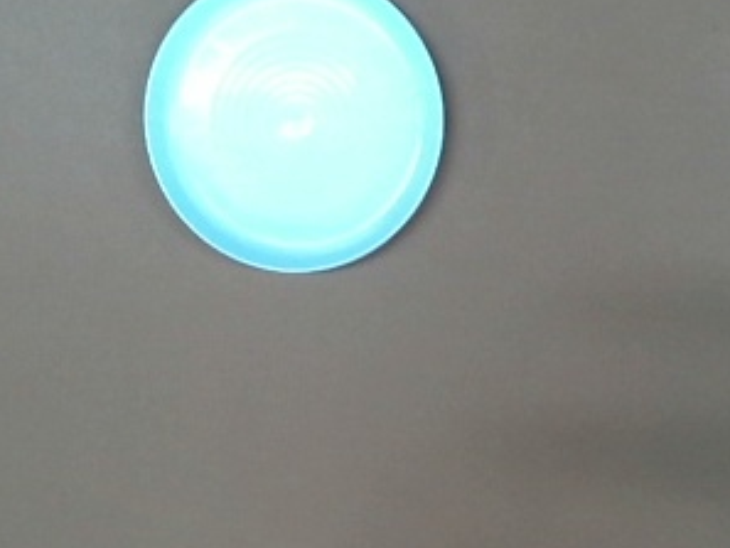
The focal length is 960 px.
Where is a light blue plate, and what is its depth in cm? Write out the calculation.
Position in the image: (293, 99)
Edge pixels: (143, 119), (443, 119)
Size in pixels = 443 - 143 = 300 px
True size ≈ 18.6 cm
Distance from the camera = focal length × true size / size in pixels = 960 × 18.6 / 300 = 59.5 cm
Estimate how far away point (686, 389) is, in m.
0.63
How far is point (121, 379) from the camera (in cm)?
63.8
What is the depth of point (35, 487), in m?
0.66
